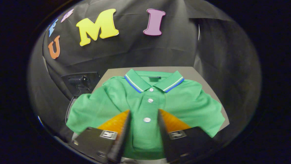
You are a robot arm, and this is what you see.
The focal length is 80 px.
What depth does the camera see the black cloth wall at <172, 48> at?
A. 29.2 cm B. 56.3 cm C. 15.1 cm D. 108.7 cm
B
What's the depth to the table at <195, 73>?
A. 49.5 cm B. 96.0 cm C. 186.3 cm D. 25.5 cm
D
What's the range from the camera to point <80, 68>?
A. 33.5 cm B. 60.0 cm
B
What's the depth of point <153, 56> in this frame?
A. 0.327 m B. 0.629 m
B
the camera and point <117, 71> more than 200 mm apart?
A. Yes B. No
A
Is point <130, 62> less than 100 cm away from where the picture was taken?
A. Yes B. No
A
